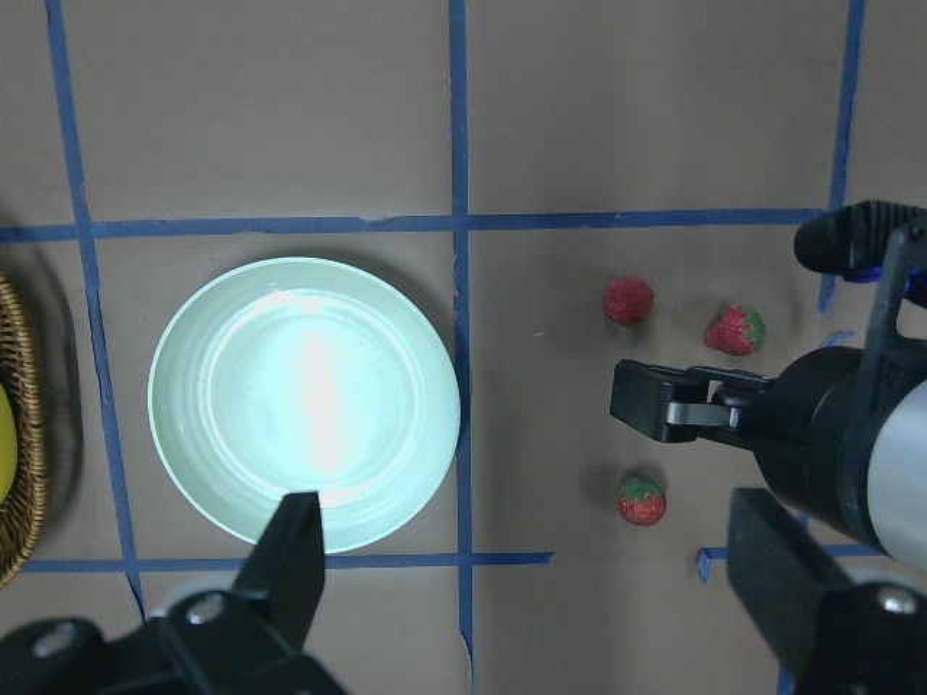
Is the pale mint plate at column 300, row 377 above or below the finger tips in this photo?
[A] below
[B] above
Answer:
B
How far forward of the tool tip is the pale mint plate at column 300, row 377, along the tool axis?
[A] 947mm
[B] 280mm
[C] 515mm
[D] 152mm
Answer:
B
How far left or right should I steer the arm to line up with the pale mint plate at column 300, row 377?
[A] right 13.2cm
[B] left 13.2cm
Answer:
B
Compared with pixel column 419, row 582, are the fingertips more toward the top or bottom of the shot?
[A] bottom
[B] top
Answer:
B
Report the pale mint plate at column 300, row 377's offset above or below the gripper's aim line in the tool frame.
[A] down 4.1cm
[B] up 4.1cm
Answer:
A
